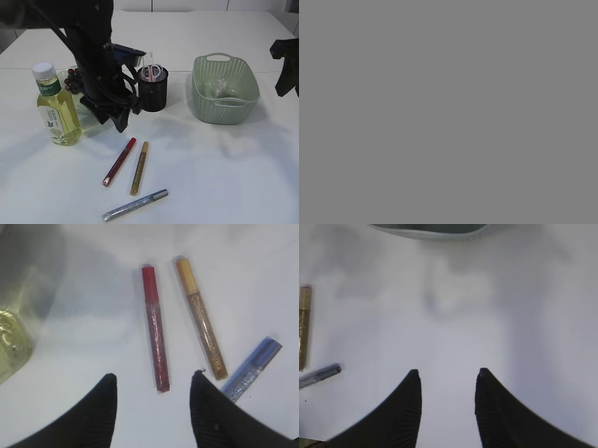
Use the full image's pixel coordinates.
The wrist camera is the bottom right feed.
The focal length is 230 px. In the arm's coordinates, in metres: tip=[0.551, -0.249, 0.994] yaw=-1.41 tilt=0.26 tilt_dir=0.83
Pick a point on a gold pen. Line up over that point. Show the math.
Gold pen: pixel (304, 326)
Where the gripper would land: (467, 314)
Error right in the picture ≈ -0.241 m
Error up in the picture ≈ -0.025 m
Picture right, in the arm's axes = (cos(yaw), sin(yaw)) = (cos(-1.41), sin(-1.41)) = (0.160, -0.987)
Picture up, in the arm's axes = (-sin(yaw), cos(yaw)) = (0.987, 0.160)
Move = error right × picture right + error up × picture up = -0.241 × (0.160, -0.987) + (-0.025) × (0.987, 0.160) = (-0.063, 0.234) m
Goal = tip + move = (0.551, -0.249) + (-0.063, 0.234) = (0.488, -0.015) m
Distance to move = √((-0.063)² + 0.234²) = 0.242 m
Already lined up (within 0.02 m)? 0.242 ≥ 0.02, so no
